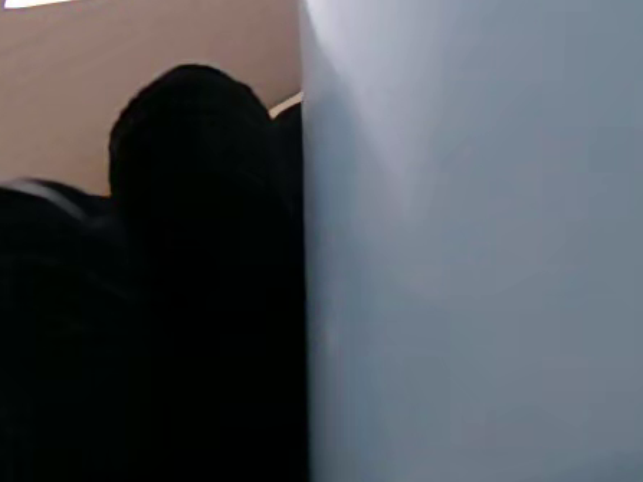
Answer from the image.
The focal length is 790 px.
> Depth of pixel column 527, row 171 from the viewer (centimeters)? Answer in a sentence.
Measured from the camera, pixel column 527, row 171 is 6.6 centimeters away.
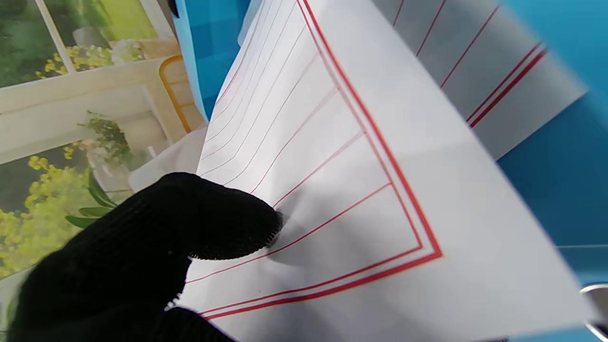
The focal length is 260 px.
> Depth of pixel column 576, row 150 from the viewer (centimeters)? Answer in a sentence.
Measured from the camera, pixel column 576, row 150 is 7.4 centimeters away.
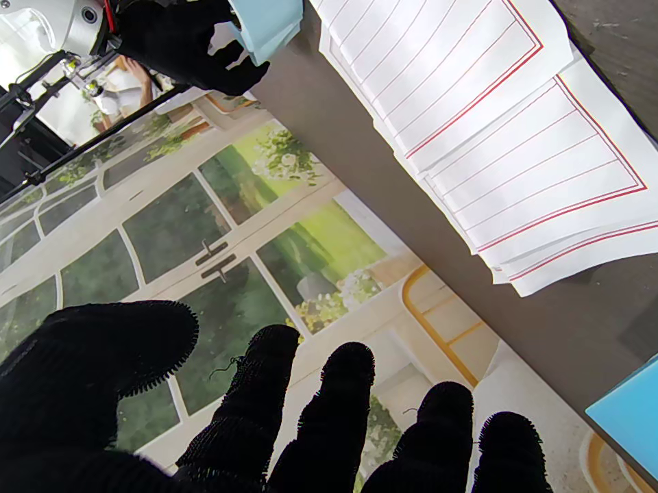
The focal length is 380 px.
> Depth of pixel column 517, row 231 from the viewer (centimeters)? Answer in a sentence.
Measured from the camera, pixel column 517, row 231 is 27.8 centimeters away.
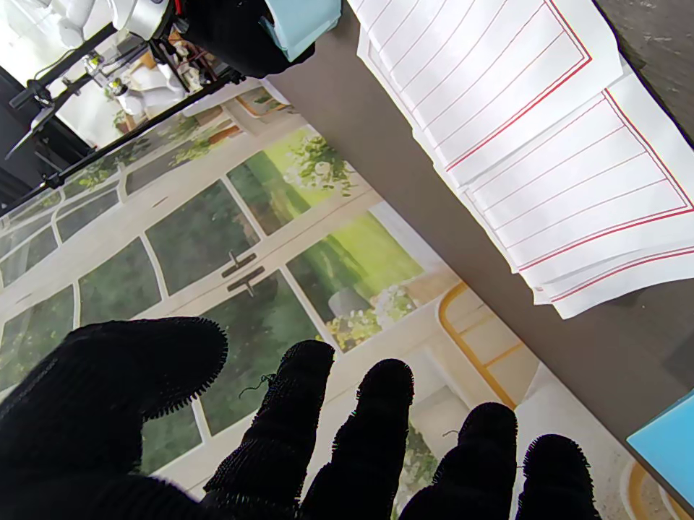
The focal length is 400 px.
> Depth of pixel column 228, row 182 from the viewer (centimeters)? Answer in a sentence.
Measured from the camera, pixel column 228, row 182 is 84.7 centimeters away.
